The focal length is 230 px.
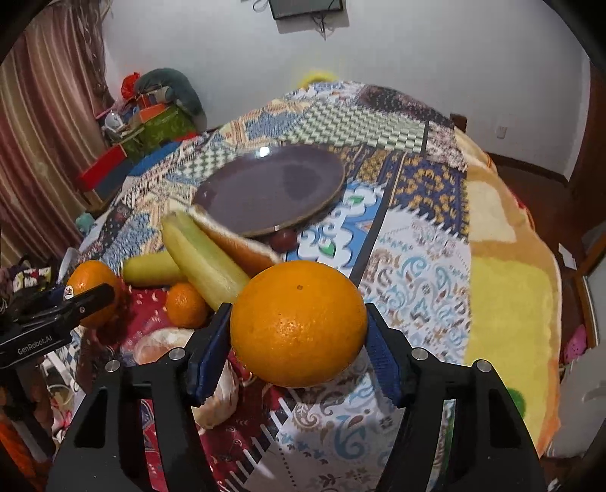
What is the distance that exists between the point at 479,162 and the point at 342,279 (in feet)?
1.304

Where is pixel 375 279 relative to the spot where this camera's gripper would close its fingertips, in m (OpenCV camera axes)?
(0.059, -0.015, 0.040)

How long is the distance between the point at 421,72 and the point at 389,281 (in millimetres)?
1446

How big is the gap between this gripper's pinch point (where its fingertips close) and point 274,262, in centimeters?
3.6

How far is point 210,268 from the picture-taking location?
0.153m

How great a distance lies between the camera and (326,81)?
1.130 meters

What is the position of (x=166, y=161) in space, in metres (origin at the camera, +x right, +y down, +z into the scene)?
(-0.283, -0.197, 0.429)

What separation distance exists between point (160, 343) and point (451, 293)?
0.225m

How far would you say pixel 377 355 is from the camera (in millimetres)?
83

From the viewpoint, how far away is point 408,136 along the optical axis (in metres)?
0.336

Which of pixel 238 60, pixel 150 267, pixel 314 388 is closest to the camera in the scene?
pixel 314 388

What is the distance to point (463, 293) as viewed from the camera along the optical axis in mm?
154

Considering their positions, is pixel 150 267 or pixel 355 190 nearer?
pixel 150 267

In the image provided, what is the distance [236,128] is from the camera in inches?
18.62

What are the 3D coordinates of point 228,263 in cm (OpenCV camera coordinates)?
(-4.7, 0.9, 15.7)

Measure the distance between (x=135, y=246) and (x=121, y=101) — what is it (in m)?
1.960

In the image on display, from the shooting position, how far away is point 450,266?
0.168 metres

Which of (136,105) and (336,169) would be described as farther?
(136,105)

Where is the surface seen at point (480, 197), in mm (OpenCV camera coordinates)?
(233, -67, 223)

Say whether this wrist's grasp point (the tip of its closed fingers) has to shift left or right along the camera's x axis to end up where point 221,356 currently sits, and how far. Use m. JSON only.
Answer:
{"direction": "left", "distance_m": 0.032}

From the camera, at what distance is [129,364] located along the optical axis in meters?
0.140

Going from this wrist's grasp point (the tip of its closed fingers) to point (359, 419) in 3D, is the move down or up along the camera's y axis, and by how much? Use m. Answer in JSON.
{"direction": "down", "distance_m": 0.057}

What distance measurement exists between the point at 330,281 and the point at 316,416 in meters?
0.081

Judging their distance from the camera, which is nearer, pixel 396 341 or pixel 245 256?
pixel 396 341

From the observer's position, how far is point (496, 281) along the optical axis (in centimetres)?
15.6

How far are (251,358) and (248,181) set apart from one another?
10.42 inches

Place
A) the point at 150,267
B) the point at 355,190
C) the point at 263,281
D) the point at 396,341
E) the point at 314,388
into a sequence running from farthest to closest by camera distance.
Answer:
the point at 355,190 → the point at 150,267 → the point at 314,388 → the point at 263,281 → the point at 396,341
